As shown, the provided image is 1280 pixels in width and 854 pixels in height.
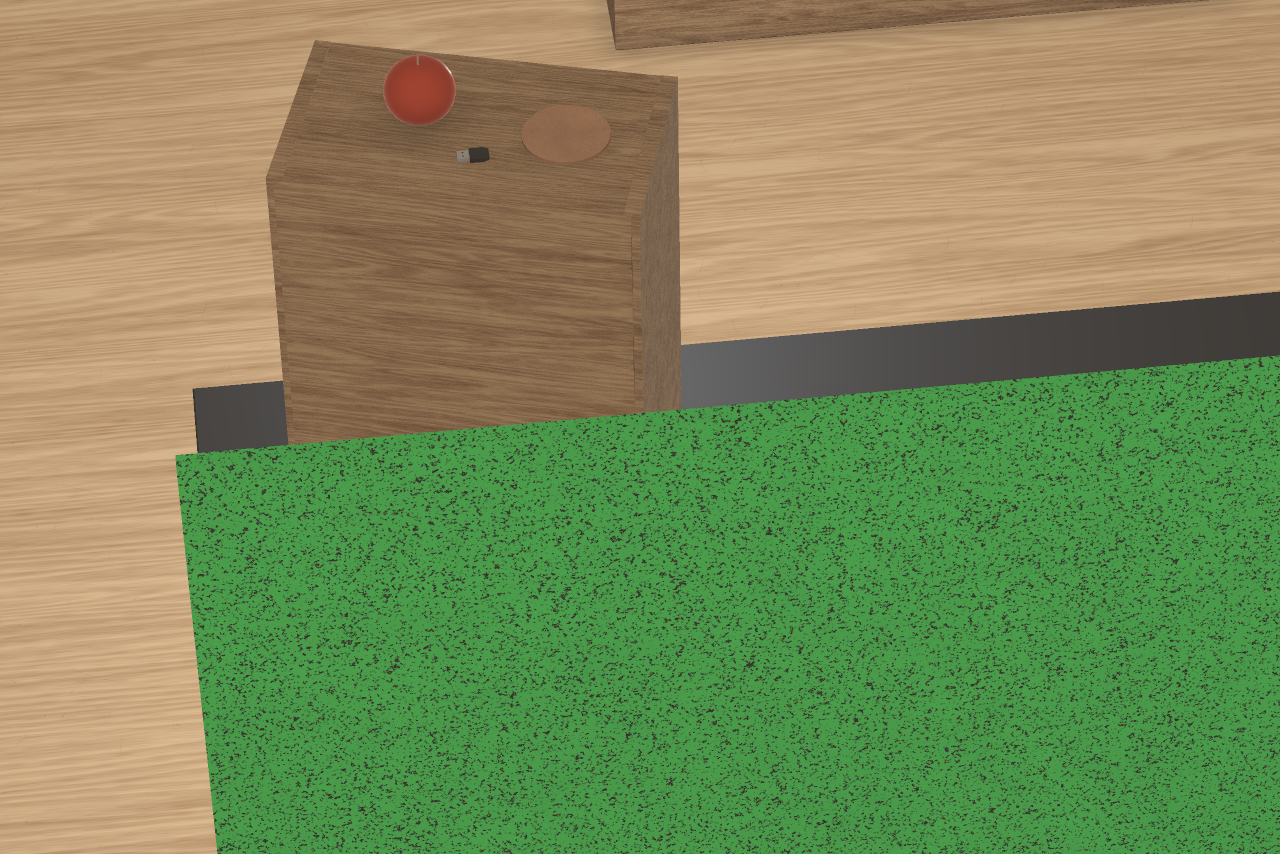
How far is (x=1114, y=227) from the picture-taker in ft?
22.156

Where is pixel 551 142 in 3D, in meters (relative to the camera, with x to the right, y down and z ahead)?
(-0.087, -0.280, 4.924)

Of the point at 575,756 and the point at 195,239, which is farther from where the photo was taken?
the point at 195,239

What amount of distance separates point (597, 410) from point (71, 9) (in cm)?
231.5

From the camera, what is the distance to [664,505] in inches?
188.91

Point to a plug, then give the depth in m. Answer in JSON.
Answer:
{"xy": [473, 155], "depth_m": 4.906}

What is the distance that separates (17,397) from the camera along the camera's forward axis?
21.444 feet

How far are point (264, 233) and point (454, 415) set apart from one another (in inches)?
68.90

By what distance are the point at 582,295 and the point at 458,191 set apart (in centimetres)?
16.3

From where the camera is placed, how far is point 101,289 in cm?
669.0

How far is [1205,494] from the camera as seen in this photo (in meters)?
4.874

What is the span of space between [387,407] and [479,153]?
316mm

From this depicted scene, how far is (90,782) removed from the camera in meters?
6.033

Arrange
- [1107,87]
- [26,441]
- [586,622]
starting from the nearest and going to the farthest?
[586,622] → [26,441] → [1107,87]

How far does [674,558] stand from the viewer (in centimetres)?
484.9

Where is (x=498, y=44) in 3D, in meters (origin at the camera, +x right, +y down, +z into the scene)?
(-0.200, -0.540, 7.060)

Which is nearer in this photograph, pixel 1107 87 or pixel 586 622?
pixel 586 622

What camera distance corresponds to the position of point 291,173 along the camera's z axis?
4.901m
